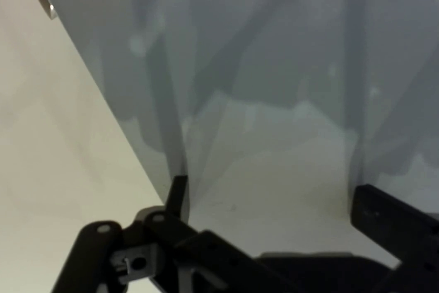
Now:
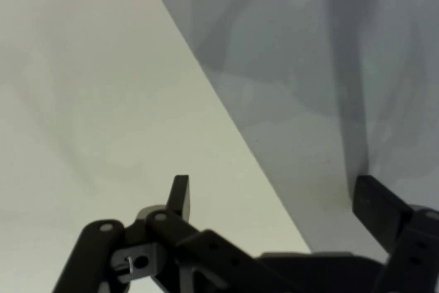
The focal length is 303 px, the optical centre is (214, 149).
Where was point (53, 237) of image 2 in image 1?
[63, 225]
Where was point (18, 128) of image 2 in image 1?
[43, 132]
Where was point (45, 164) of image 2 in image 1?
[63, 162]
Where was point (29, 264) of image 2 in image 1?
[40, 249]
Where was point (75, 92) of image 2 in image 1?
[92, 106]
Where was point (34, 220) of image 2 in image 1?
[49, 210]
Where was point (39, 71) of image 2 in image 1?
[64, 88]
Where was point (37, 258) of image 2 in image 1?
[47, 244]
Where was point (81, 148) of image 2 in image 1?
[93, 151]
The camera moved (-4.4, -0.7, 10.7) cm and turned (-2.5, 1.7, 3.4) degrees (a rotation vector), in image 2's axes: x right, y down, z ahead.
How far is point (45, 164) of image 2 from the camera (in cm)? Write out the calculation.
Same point in image 1: (63, 162)
Lens distortion: small
With the camera's turn undone = (63, 162) rotated by (2.5, -1.7, -3.4) degrees = (53, 158)
Shift in x = 53 − 45 = 8 px, too small to triangulate
Estimated depth ≈ 55.9 cm
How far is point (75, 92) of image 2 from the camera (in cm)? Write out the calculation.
Same point in image 1: (92, 106)
Lens distortion: small
With the camera's turn undone = (92, 106) rotated by (2.5, -1.7, -3.4) degrees = (78, 100)
Shift in y = 100 − 92 = 8 px, too small to triangulate
Estimated depth ≈ 47.5 cm
